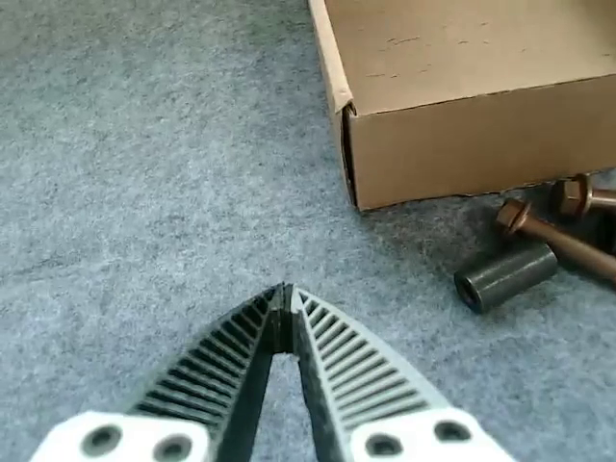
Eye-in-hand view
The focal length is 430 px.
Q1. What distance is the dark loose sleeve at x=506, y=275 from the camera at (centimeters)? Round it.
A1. Somewhere near 16 centimeters.

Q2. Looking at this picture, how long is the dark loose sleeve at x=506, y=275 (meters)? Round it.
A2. It comes to about 0.04 meters.

